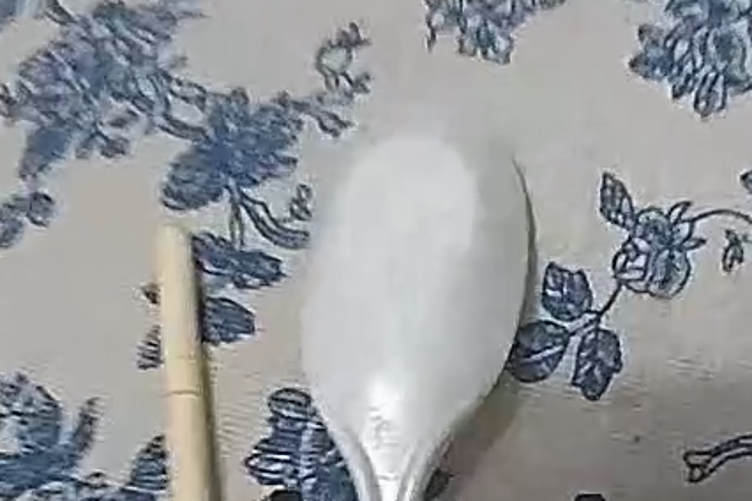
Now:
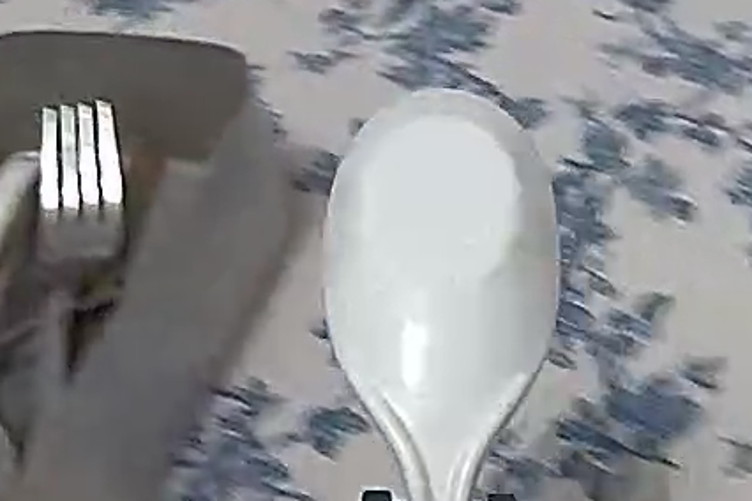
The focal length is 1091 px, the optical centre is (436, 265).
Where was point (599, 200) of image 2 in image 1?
out of view
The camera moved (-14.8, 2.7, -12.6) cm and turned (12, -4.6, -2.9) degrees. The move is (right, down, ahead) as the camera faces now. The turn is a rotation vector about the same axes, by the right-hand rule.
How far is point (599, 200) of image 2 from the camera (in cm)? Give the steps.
Match in image 1: out of view, so can't triangulate
Estimated depth ≈ 32.2 cm
